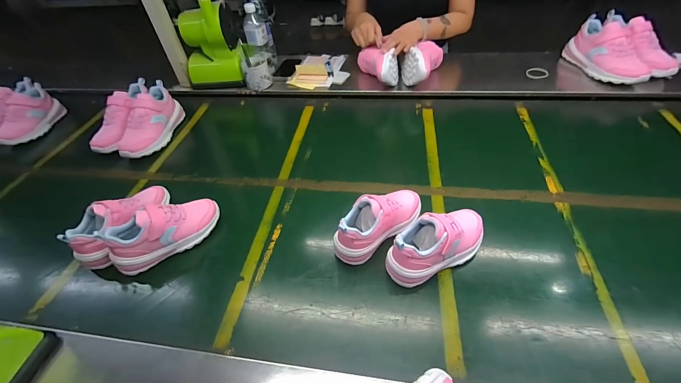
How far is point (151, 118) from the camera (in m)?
0.81
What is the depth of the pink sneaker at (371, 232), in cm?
57.0
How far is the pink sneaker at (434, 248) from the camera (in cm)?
52.1
